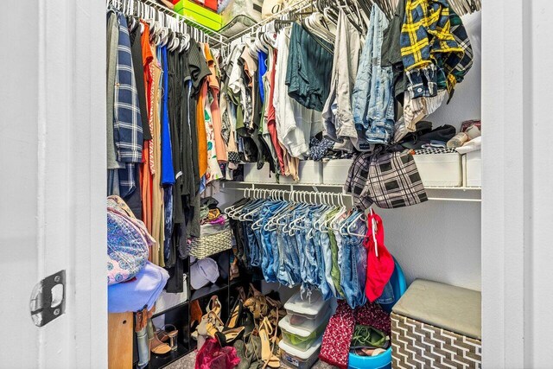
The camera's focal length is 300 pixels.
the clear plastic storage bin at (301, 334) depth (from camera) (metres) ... 1.6
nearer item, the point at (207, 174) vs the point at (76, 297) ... point at (76, 297)
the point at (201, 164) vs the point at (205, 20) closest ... point at (201, 164)
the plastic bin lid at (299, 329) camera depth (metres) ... 1.6
